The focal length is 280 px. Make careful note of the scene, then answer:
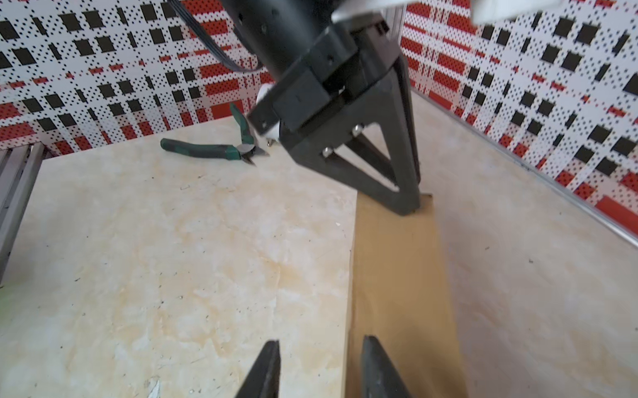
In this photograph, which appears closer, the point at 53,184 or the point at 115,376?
the point at 115,376

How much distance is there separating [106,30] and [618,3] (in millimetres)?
712

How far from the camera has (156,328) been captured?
0.282m

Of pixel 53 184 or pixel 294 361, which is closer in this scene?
pixel 294 361

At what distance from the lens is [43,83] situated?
0.452 meters

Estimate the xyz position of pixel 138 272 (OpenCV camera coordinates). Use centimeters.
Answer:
(-21.0, 8.0, 32.4)

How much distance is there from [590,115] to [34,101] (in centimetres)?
86.0

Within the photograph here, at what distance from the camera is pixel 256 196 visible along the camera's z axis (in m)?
0.406

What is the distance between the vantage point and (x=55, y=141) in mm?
508

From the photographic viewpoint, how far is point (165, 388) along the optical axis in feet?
0.811

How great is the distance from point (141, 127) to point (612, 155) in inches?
31.03

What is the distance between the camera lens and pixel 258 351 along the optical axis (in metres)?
0.268

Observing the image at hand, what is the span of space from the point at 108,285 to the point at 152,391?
0.432 ft

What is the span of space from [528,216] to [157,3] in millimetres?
638

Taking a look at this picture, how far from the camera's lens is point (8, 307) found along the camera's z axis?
29.6 cm

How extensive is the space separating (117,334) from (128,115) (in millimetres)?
411

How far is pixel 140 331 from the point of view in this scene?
0.280 meters

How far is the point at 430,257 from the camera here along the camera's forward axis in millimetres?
154

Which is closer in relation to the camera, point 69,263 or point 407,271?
point 407,271

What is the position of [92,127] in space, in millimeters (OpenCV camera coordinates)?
(-423, -125, 520)

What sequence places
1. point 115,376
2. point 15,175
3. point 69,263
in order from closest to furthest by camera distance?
point 115,376, point 69,263, point 15,175

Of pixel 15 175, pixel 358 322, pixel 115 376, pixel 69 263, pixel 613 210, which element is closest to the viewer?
pixel 358 322

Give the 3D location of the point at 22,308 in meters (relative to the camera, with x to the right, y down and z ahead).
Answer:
(-0.317, 0.109, 0.296)
